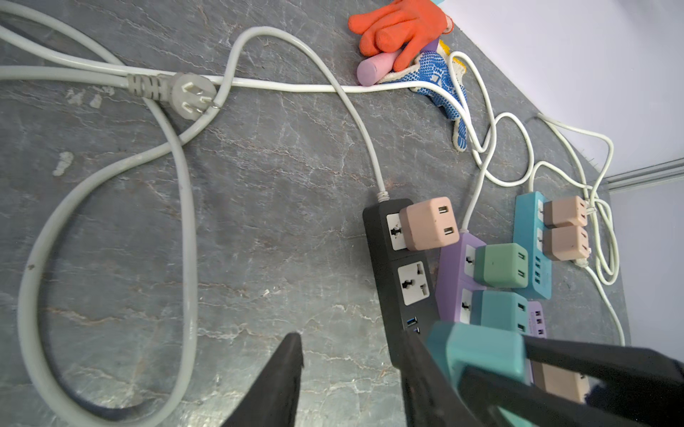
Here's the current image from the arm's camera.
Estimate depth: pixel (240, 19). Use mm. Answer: 247 mm
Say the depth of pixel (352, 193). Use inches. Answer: 10 in
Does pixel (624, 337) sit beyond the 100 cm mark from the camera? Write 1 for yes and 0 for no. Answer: 0
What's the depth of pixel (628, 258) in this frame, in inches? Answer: 25 in
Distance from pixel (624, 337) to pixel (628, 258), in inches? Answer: 9 in
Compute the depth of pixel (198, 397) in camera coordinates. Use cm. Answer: 17 cm
